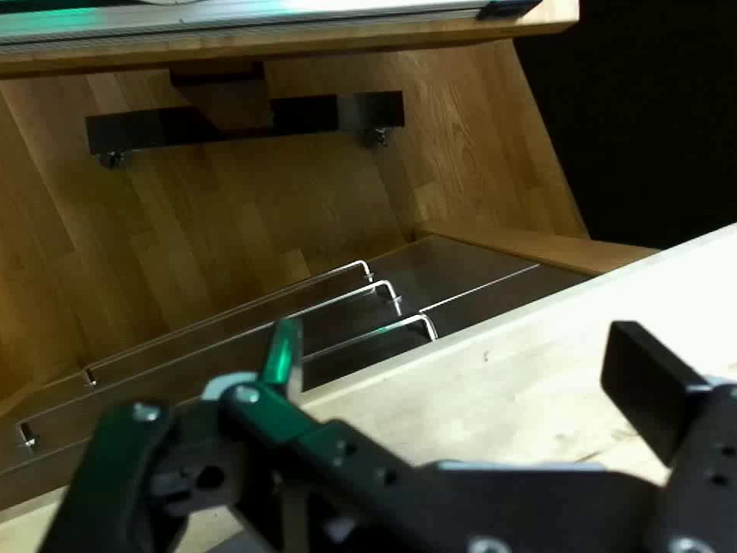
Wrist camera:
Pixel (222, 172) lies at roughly 1.24 metres from the camera.
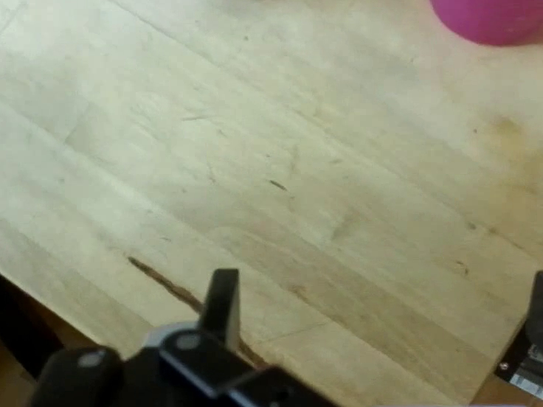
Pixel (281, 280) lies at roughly 0.24 metres from the camera.
